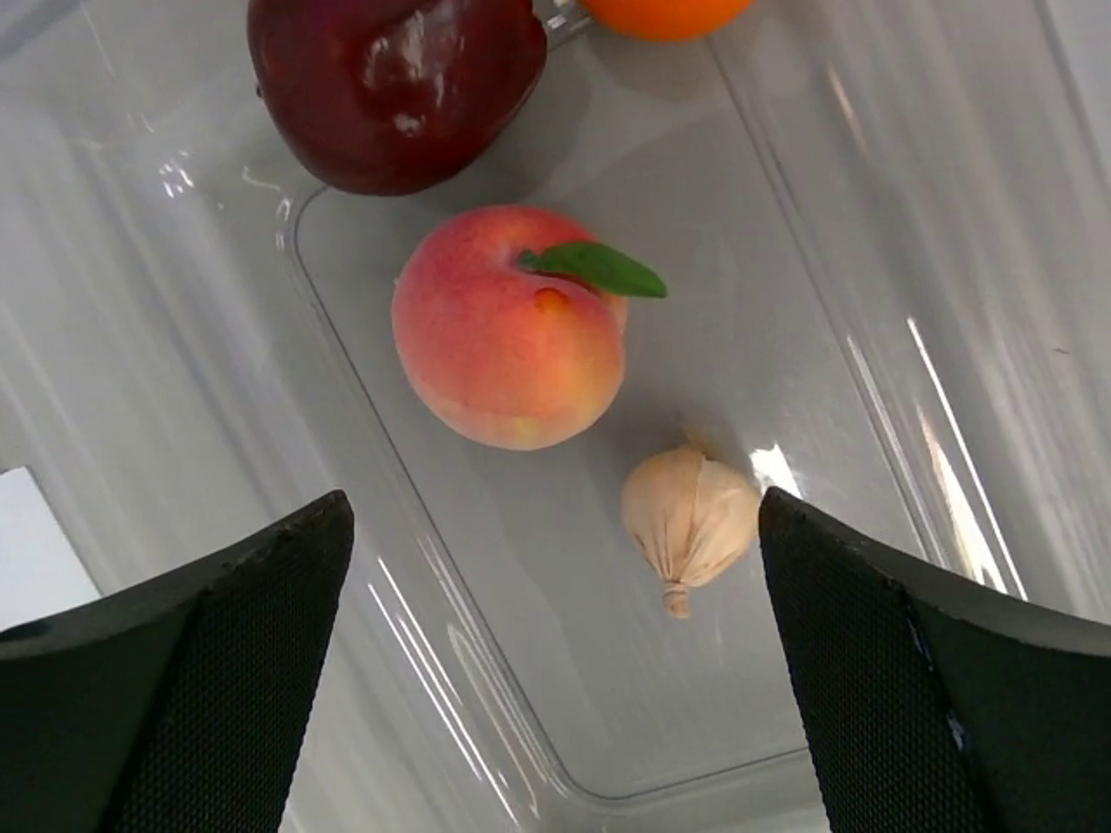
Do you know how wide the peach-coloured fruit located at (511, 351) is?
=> 0.059 meters
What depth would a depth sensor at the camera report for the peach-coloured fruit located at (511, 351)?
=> 0.180 meters
